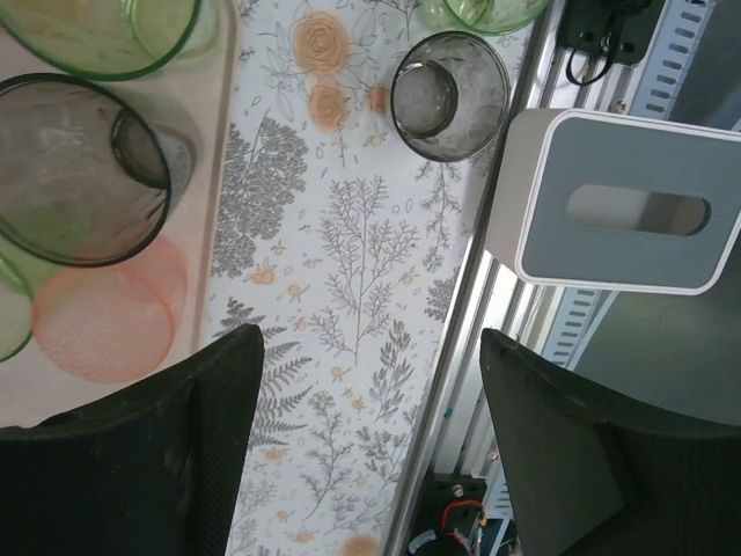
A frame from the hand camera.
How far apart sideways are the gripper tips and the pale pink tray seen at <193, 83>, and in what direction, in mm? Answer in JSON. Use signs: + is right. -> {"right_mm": -123}
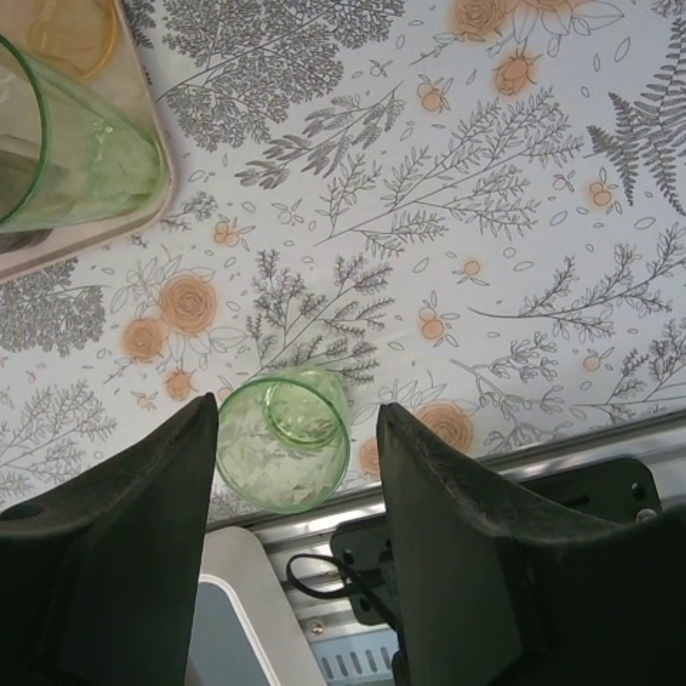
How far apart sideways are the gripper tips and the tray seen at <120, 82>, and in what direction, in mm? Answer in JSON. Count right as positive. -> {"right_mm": -112}
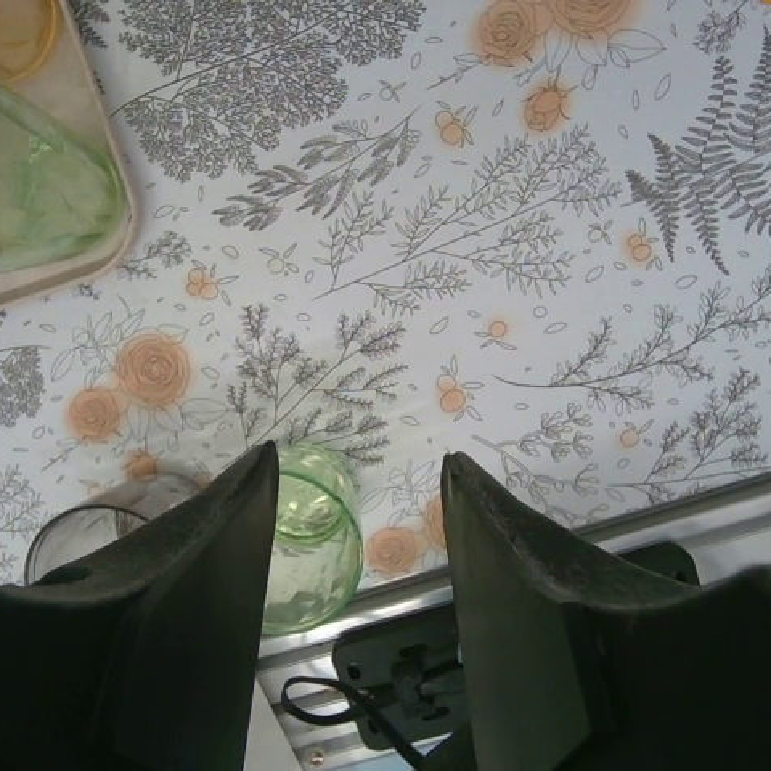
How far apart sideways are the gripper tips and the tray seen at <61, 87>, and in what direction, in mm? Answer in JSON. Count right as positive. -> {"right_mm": -147}
